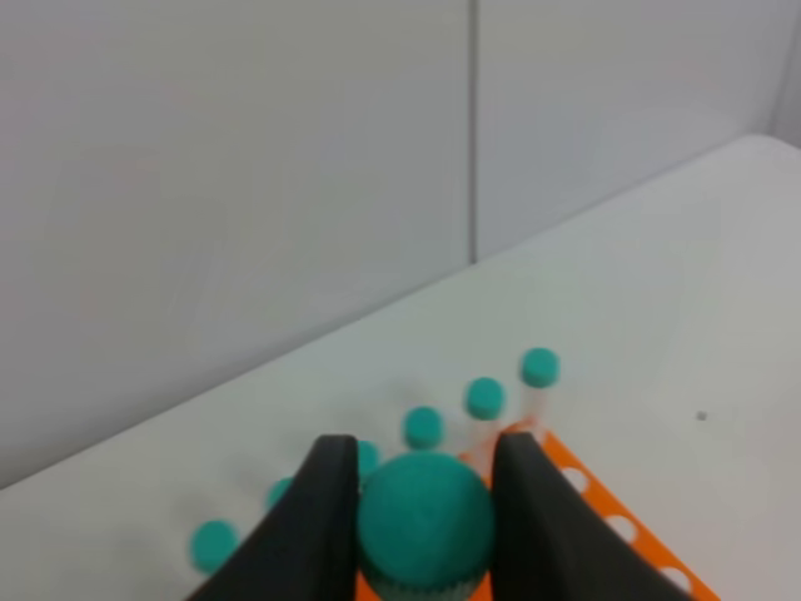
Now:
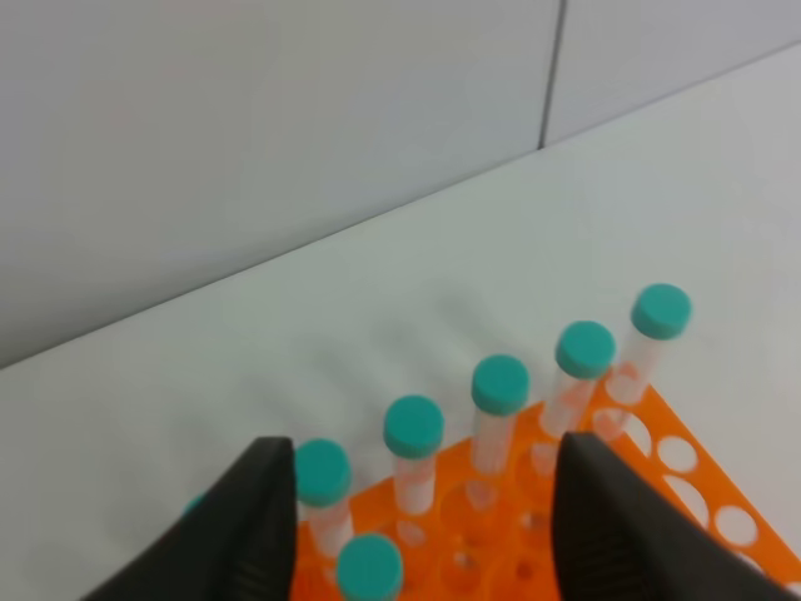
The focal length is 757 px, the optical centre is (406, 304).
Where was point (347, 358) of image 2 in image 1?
hidden
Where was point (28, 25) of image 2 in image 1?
[100, 224]
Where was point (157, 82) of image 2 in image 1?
[185, 253]
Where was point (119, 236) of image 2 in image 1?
[155, 367]
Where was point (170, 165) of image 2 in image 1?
[194, 311]
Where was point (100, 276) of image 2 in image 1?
[140, 400]
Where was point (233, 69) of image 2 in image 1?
[239, 240]
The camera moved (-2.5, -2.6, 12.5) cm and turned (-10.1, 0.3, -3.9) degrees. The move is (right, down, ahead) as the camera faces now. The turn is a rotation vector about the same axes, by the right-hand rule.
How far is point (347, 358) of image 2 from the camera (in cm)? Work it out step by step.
Match in image 1: hidden, so can't triangulate
Depth by eye ≈ 43.5 cm
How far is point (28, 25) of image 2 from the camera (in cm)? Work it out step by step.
Match in image 1: (100, 224)
Lens distortion: small
With the camera's turn undone = (100, 224) rotated by (10.1, -0.3, 3.9) degrees = (95, 63)
Shift in x = 95 − 28 = 67 px
Pixels from centre = 95 − 406 = -311 px
Depth = (focal length × move right − pixels from centre × move ahead) / shift = (757 × (-2.5) − (-311) × 12.5) / 67 = (-1892.5 − (-3887.5)) / 67 = 1995 / 67 = 29.8 cm
